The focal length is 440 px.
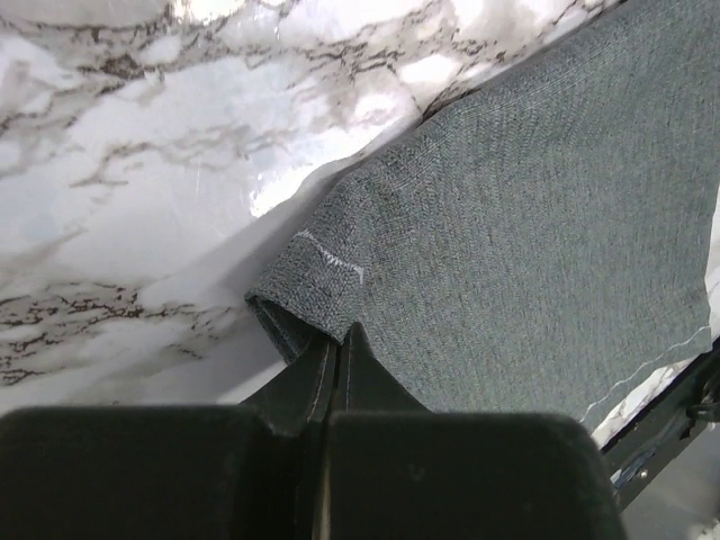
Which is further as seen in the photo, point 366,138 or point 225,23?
point 366,138

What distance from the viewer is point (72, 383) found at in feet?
0.38

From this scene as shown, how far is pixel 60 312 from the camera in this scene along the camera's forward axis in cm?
10.9

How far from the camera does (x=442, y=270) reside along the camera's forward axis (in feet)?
0.56

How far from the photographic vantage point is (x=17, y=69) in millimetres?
89

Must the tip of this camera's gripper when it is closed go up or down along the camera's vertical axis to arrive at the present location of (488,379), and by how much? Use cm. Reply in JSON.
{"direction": "down", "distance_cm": 3.2}

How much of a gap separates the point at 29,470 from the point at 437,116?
0.14 m

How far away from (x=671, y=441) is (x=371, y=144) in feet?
1.59

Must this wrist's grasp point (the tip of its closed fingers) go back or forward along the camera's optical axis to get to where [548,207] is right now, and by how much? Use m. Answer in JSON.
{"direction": "forward", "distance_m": 0.043}

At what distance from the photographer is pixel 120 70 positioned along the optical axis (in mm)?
98

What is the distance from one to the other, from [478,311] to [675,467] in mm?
476

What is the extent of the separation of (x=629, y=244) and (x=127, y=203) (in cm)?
24.3

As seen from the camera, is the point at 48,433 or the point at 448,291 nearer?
the point at 48,433

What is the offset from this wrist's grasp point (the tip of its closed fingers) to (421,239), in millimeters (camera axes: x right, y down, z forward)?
(27, -32, 8)

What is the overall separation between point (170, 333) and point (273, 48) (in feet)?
0.27

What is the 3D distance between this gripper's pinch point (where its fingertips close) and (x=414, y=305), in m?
0.03

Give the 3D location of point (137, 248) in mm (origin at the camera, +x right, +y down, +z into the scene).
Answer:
(-59, -7, 114)

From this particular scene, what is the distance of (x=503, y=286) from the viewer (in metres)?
0.19

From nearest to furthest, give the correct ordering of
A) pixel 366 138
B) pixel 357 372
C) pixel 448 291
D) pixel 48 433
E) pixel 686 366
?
pixel 48 433, pixel 357 372, pixel 366 138, pixel 448 291, pixel 686 366

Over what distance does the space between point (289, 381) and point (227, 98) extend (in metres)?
0.07

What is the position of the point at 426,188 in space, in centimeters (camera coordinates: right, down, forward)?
(2.1, -2.9, 14.8)

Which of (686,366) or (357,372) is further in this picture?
(686,366)

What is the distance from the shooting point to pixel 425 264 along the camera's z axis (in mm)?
164

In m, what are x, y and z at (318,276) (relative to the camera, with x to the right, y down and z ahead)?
(-0.012, 0.000, 0.124)

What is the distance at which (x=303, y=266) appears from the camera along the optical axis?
0.12 meters

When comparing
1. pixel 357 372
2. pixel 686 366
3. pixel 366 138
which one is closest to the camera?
pixel 357 372

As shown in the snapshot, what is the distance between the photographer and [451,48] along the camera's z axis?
5.59 inches
